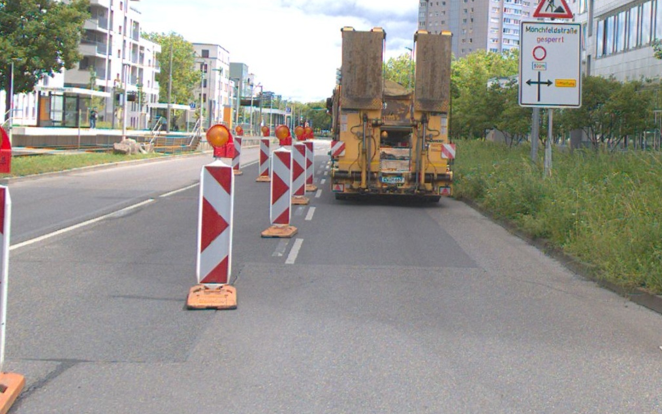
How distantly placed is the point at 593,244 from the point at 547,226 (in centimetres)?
247

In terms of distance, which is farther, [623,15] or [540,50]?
[623,15]

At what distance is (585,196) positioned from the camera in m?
14.3

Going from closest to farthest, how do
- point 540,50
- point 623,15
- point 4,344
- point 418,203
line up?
point 4,344 → point 540,50 → point 418,203 → point 623,15

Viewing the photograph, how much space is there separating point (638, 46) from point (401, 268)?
40.8 m

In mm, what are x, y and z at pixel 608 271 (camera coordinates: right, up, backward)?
(2887, -647, -10814)

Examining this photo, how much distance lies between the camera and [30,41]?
7304cm

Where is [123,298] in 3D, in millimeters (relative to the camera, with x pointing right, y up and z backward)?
(-1813, -757, -9660)

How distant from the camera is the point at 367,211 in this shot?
20.2m

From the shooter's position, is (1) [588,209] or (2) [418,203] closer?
(1) [588,209]

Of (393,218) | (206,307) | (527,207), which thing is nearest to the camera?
(206,307)

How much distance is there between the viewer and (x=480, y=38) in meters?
20.2

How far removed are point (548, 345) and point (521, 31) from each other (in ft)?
43.1

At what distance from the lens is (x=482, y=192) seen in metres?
22.0

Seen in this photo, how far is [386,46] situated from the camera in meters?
20.9

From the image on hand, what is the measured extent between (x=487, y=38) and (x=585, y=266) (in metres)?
9.88

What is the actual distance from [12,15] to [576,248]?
65.0 meters

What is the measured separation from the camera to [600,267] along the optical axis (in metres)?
11.2

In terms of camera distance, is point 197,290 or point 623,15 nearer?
point 197,290

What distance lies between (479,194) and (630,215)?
30.9ft

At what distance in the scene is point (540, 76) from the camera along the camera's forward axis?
20.2m

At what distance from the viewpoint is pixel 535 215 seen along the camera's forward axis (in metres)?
15.4

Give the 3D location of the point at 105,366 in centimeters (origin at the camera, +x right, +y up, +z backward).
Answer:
(-142, -96, -699)
